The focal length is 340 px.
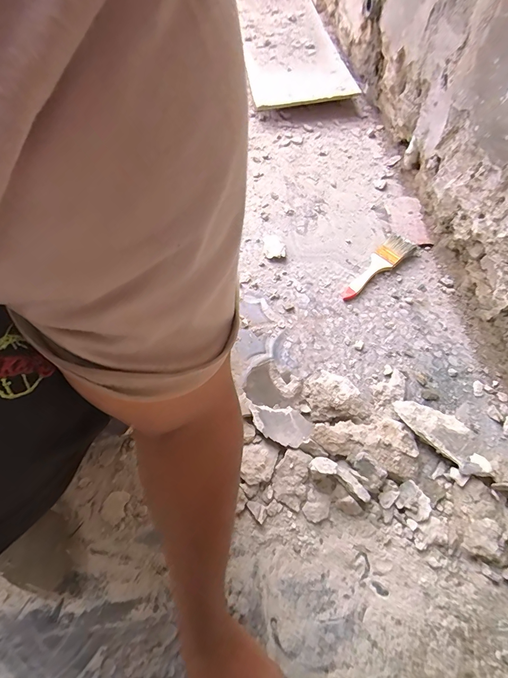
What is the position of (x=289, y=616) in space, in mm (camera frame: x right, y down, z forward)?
(42, 327, 405)

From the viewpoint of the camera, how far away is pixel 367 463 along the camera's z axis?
1.446ft

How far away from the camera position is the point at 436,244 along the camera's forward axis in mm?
615

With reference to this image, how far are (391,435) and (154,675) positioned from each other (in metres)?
0.395

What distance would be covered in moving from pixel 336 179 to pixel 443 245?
0.252 m

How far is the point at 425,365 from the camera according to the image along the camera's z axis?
53.5 cm

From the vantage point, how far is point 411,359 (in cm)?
53.8

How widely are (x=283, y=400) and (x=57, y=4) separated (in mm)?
464

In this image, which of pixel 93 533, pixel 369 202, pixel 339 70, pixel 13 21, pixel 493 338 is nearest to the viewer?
pixel 13 21

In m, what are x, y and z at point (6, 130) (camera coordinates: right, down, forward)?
(-0.053, -0.045, 0.073)

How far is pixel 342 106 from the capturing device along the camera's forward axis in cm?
80.9

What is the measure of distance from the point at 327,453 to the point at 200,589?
21.8cm

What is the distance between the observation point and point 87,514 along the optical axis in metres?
0.450

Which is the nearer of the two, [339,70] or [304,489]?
[304,489]

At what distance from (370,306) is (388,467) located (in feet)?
0.853

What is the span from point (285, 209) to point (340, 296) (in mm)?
217

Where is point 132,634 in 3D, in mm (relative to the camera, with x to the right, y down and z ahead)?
(-141, 343, 398)

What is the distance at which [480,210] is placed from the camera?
0.491m

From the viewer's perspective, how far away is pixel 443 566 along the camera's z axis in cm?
41.5

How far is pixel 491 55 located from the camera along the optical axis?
0.394m

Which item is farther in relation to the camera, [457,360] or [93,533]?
[457,360]

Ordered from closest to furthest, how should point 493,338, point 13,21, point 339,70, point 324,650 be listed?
1. point 13,21
2. point 324,650
3. point 493,338
4. point 339,70

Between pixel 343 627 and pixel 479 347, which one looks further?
pixel 479 347
